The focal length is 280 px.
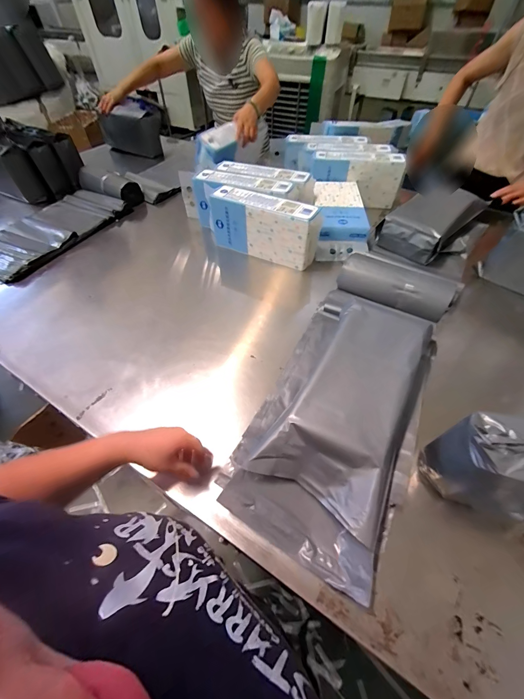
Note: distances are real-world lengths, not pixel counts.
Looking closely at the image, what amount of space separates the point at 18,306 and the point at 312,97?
2221 millimetres

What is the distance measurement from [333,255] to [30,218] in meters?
1.045

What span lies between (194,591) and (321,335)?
544mm

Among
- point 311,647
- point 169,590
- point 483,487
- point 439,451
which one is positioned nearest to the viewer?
point 169,590

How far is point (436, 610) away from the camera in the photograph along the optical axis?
0.402 m

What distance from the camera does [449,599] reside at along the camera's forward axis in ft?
1.331

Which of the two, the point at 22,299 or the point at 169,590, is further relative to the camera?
the point at 22,299

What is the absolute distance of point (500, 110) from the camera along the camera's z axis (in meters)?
1.022

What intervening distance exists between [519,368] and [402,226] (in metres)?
0.504

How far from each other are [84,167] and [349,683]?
2.114 m

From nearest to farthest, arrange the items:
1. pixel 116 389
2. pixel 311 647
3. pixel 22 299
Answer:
pixel 116 389 < pixel 22 299 < pixel 311 647

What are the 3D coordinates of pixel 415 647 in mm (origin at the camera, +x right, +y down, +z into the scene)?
(205, 399, 379)

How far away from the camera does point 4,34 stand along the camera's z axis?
0.787 metres

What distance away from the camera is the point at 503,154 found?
1.036 metres

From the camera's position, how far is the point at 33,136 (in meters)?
1.100

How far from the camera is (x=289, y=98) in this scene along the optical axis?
6.285 ft

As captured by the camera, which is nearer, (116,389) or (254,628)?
(254,628)

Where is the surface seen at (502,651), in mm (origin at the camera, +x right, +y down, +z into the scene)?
(320, 401, 377)

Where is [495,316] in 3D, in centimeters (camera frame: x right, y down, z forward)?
(68.6, -9.8, 83.4)

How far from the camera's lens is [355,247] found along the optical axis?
2.867ft

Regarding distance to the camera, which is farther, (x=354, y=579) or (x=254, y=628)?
(x=354, y=579)

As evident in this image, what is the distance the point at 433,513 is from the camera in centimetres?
47.9

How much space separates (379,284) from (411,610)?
64.5 centimetres
